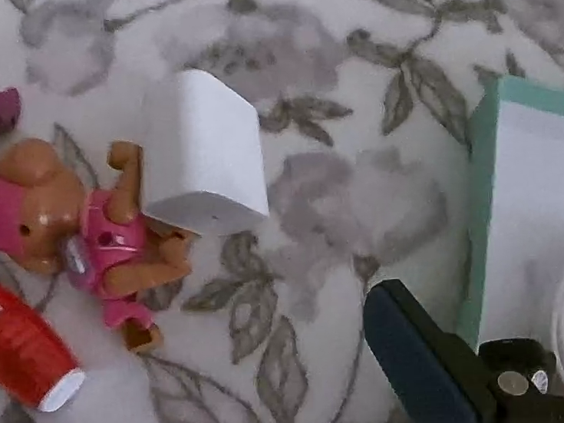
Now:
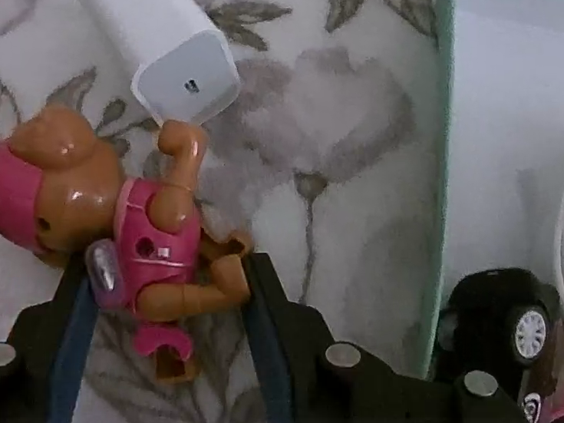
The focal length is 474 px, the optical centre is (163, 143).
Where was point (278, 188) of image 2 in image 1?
[340, 268]
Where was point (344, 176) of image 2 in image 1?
[392, 261]
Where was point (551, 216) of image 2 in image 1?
[546, 295]
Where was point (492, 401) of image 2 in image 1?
on the gripper
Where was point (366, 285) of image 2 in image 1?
hidden
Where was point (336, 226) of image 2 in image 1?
hidden
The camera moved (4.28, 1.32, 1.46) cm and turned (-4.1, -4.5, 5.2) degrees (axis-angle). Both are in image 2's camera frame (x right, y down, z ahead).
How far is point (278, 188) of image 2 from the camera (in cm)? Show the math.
Same point in image 1: (340, 268)
Lens distortion: too large to triangulate
Estimated depth: about 13.4 cm
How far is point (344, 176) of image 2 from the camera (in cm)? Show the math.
Same point in image 1: (392, 261)
Lens distortion: too large to triangulate
Estimated depth: about 12.9 cm
